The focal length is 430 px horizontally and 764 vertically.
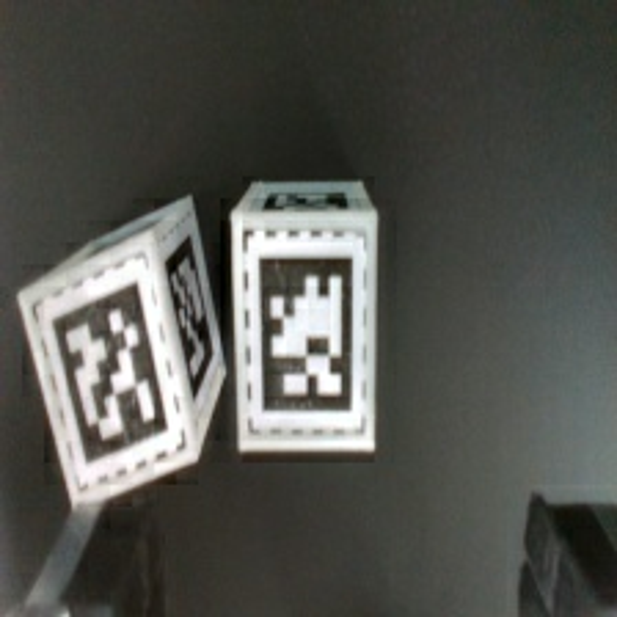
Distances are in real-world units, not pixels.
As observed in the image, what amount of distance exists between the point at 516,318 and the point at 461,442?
0.084 feet

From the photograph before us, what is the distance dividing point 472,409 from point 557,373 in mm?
25

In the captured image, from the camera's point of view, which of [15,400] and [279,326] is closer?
[279,326]

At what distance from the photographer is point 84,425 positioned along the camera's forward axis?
3.88 inches

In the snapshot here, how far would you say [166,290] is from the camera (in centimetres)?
9.6

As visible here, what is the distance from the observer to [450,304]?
0.124m

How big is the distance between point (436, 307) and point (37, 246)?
0.113 metres

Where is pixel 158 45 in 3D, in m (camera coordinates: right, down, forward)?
(-0.041, -0.038, 0.115)

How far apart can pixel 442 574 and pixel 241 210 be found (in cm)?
9.3

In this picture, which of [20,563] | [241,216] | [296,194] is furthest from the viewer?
[20,563]

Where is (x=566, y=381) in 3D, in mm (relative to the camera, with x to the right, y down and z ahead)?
(74, 13, 127)

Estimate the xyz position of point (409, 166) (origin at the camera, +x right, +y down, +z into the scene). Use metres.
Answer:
(0.026, -0.021, 0.119)

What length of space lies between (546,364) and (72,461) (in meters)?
0.126

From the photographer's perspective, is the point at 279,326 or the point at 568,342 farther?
the point at 568,342

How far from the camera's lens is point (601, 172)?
11.9 cm

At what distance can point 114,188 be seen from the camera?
4.73 inches

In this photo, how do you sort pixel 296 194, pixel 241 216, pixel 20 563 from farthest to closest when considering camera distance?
pixel 20 563 → pixel 296 194 → pixel 241 216

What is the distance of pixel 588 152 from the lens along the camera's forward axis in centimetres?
11.8

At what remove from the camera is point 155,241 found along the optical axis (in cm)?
9.3

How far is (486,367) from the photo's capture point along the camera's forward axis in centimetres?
12.7

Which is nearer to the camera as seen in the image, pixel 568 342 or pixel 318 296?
pixel 318 296

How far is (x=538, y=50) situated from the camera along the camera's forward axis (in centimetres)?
11.4

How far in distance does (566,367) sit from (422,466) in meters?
0.044
